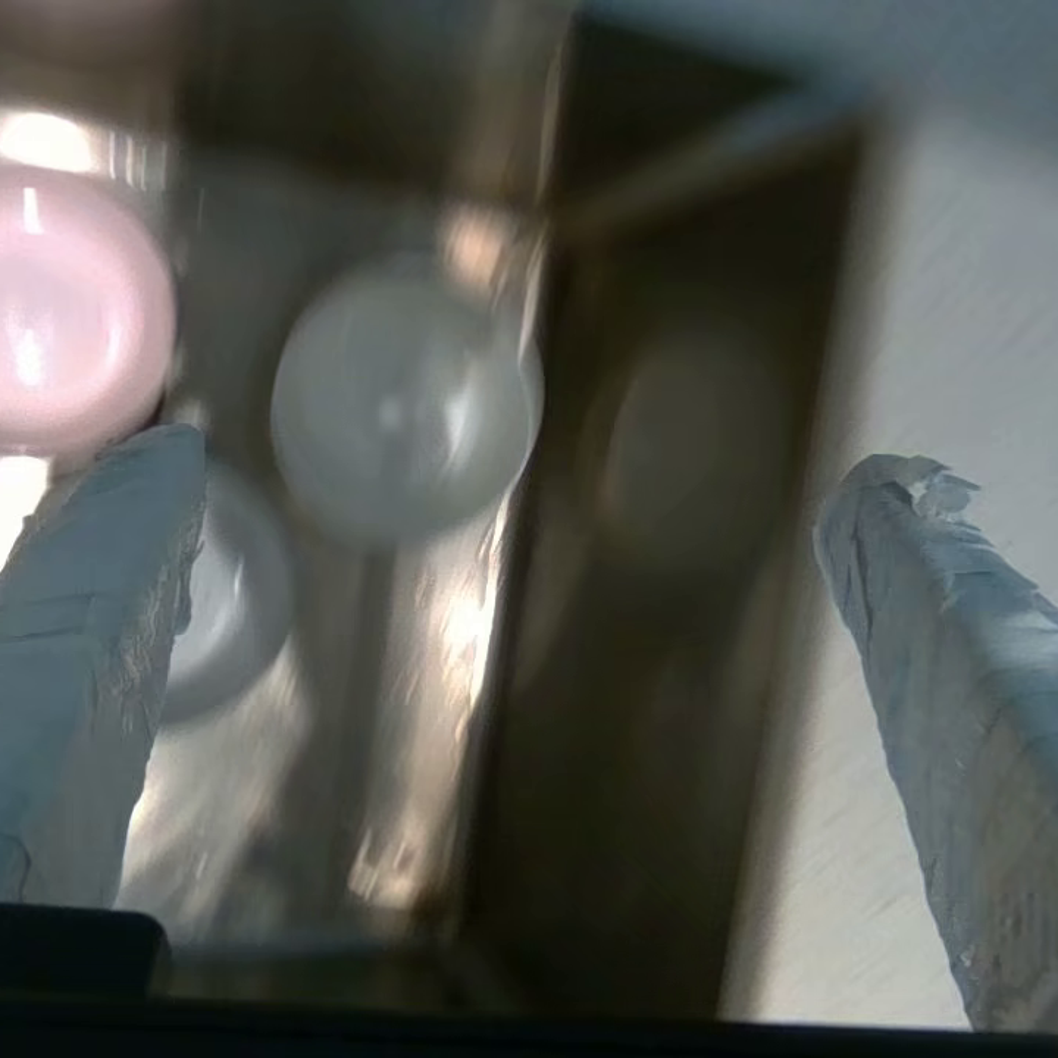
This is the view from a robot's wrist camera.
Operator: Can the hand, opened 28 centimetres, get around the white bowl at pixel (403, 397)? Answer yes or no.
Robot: yes
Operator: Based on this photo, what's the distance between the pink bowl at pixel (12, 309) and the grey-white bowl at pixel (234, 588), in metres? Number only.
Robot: 0.153
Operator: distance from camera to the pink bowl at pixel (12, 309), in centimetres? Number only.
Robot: 39.5
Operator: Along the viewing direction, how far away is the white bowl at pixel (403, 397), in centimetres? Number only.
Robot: 44.2
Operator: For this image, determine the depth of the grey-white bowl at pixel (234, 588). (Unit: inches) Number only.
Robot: 17.3
